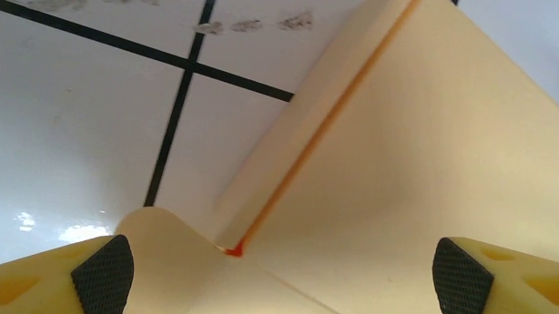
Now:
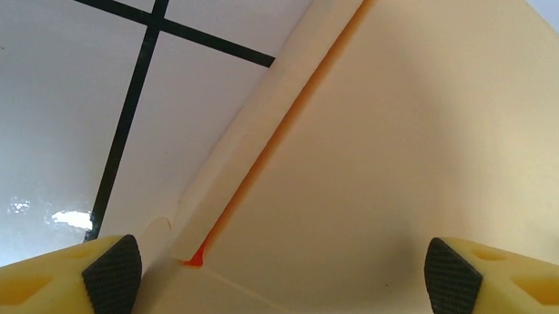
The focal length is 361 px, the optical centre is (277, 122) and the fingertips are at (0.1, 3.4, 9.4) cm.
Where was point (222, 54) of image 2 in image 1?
[249, 91]
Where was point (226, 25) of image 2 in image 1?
[249, 67]
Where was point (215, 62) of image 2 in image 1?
[241, 98]
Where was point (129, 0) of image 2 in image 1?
[169, 49]
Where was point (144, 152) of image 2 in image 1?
[181, 170]
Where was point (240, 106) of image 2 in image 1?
[264, 134]
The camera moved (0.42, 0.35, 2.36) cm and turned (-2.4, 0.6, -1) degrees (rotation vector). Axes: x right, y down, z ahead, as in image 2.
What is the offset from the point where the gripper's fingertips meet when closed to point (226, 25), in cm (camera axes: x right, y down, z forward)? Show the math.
In image 1: (249, 67)
Lens distortion: small
Without the rotation = (249, 67) rotated by (2.4, -0.6, 1) degrees = (246, 51)
Shift in y = 51 - 25 = 26 px
Pixels from centre = 51 - 122 = -71 px
Depth = (focal length · move down - pixels from centre · move ahead) / shift = (361 · 0.35 - (-71) · 2.36) / 26 = (126.35 - (-167.56)) / 26 = 293.91 / 26 = 11.3 cm
Right of the camera = (x - centre x) · depth / focal length = (226 - 277) · 11.3 / 361 = -1.6 cm
Down from the camera = (y - centre y) · depth / focal length = (25 - 122) · 11.3 / 361 = -3.0 cm
Offset = (right, down, depth) - fingertips = (-1.6, -3.0, 11.3) - (0.1, 3.4, 9.4) = (-1.7, -6.4, 1.9) cm
Is that point where the fingertips would close? no
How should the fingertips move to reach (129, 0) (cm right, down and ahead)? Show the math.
In image 1: (169, 49)
Lens distortion: small
Without the rotation = (169, 49) rotated by (2.4, -0.6, 1) degrees = (165, 31)
Shift in x = 165 - 129 = 36 px
Pixels from centre = 165 - 277 = -112 px
Depth = (focal length · move right - pixels from centre · move ahead) / shift = (361 · 0.42 - (-112) · 2.36) / 36 = (151.62 - (-264.32)) / 36 = 415.94 / 36 = 11.6 cm
Right of the camera = (x - centre x) · depth / focal length = (129 - 277) · 11.6 / 361 = -4.8 cm
Down from the camera = (y - centre y) · depth / focal length = (0 - 122) · 11.6 / 361 = -3.9 cm
Offset = (right, down, depth) - fingertips = (-4.8, -3.9, 11.6) - (0.1, 3.4, 9.4) = (-4.9, -7.3, 2.2) cm
Is that point where the fingertips would close? no
